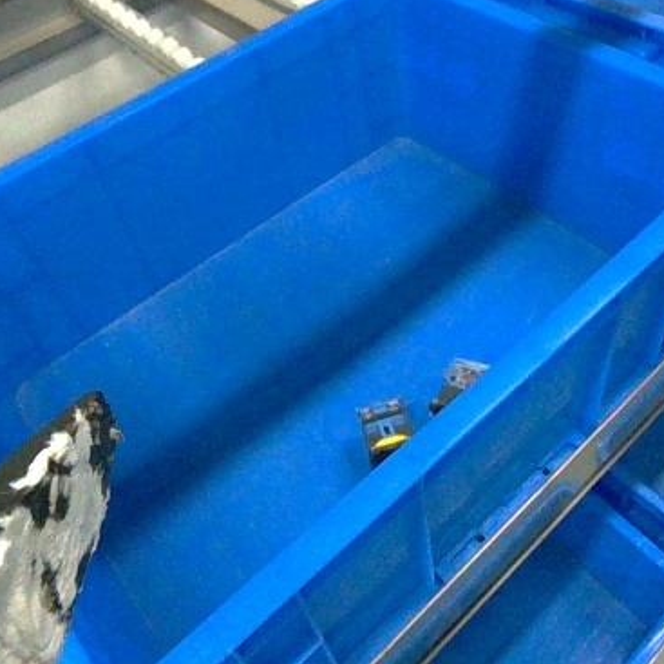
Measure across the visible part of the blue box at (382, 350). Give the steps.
Physical span ≈ 35.0 cm
Endpoints: (227, 53), (480, 536)
Span in the image = √((480 - 227)² + (536 - 53)²) = 545 px
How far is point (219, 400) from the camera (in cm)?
50.8
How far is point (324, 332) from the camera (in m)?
0.54
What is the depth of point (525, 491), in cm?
42.2
